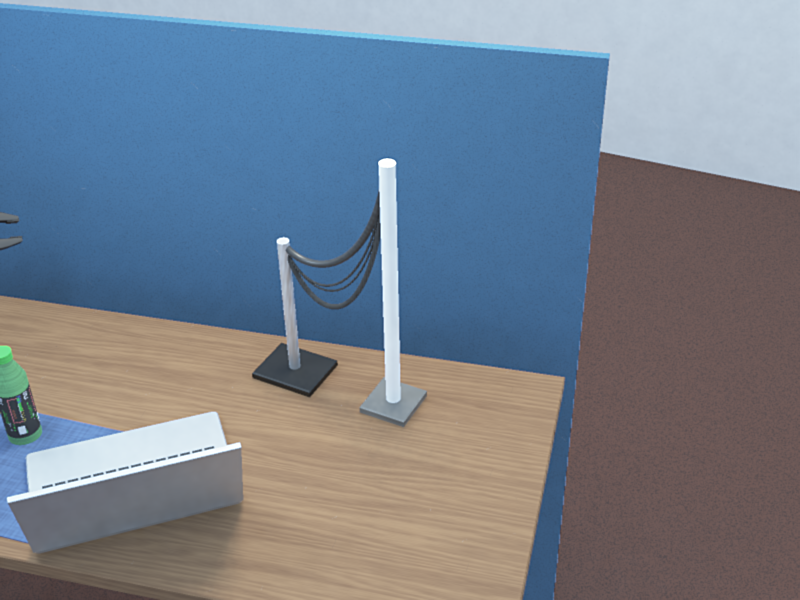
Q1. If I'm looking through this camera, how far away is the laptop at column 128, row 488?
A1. Around 1.46 m.

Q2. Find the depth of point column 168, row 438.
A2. Roughly 1.72 m.

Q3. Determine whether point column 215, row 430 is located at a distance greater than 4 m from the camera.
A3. No

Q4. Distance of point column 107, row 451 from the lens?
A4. It's roughly 1.70 m from the lens.

